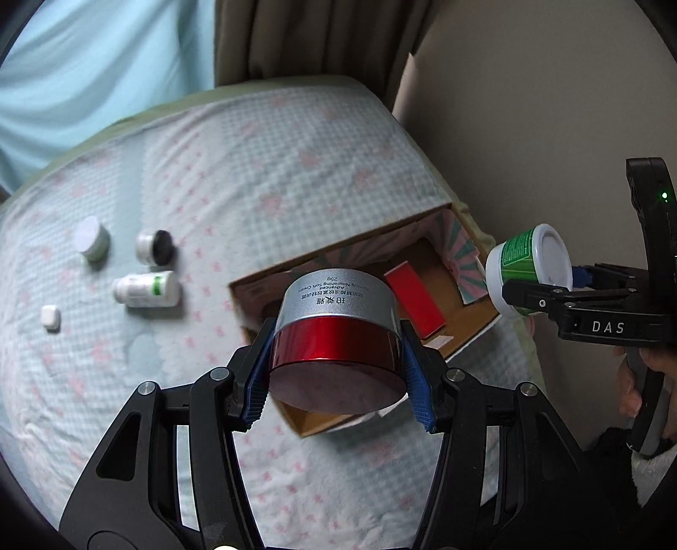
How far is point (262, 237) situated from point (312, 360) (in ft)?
1.09

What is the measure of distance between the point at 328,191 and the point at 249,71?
0.46 meters

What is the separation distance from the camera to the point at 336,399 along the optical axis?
97 mm

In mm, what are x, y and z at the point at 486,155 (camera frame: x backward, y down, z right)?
(-514, -262, 353)

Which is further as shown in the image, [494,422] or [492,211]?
[492,211]

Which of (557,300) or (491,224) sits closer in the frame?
(557,300)

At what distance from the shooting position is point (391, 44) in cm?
52.0

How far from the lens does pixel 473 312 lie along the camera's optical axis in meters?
0.32

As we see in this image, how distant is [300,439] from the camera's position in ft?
0.93

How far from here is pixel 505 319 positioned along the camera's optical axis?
0.39 metres

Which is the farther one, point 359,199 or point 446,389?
point 359,199

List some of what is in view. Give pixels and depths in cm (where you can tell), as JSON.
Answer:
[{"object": "brown curtain", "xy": [305, 38]}, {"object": "blue-checked bedspread", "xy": [237, 178], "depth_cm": 42.3}, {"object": "black lid", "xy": [156, 247], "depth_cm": 31.0}, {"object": "small white jar", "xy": [92, 239]}, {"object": "red-and-silver cream jar", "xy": [338, 334], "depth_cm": 8.7}, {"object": "green-labelled white tub", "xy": [527, 264], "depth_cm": 13.8}]

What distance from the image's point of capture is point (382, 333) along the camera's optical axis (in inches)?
3.67

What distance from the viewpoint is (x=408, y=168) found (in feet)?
1.62

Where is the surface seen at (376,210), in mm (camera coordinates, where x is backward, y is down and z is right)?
(-438, -94, 64)

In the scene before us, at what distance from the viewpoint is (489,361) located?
356 millimetres

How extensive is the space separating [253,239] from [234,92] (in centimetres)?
44.1

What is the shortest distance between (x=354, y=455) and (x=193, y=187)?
500mm
